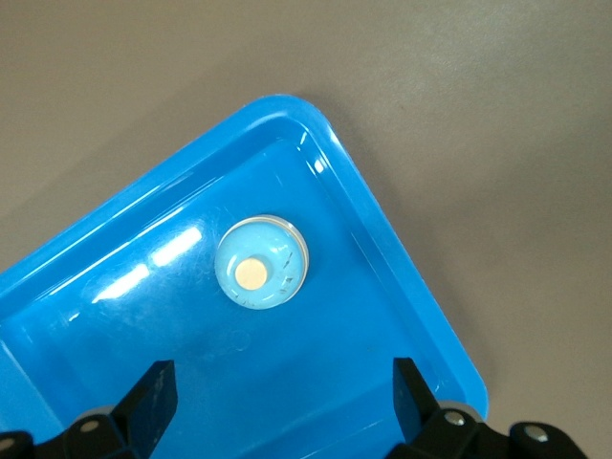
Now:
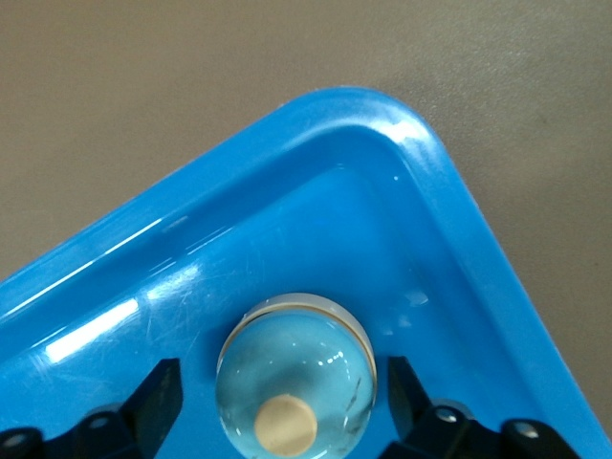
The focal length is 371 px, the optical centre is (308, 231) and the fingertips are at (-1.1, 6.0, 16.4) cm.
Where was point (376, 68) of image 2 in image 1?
[303, 79]
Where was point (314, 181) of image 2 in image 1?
[266, 149]
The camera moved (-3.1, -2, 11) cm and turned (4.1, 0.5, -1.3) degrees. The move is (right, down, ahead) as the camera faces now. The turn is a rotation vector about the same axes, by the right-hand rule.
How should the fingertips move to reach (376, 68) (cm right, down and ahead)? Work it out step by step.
Same point in image 1: (303, 79)
Lens distortion: small
Without the rotation = (303, 79) rotated by (-4.1, -0.5, 1.3) degrees = (303, 109)
Shift in x = 303 - 376 = -73 px
Pixels from centre = 303 - 308 = -5 px
Depth = (focal length × move right - pixels from centre × move ahead) / shift = (371 × (-3.1) - (-5) × 11) / (-73) = (-1150.1 - (-55)) / (-73) = -1095.1 / (-73) = 15.0 cm
Right of the camera = (x - centre x) × depth / focal length = (376 - 308) × 15.0 / 371 = 2.7 cm
Down from the camera = (y - centre y) × depth / focal length = (68 - 231) × 15.0 / 371 = -6.6 cm
Offset = (right, down, depth) - fingertips = (2.7, -6.6, 15.0) - (-1.1, 6.0, 16.4) = (3.8, -12.6, -1.4) cm
Between the fingers? no
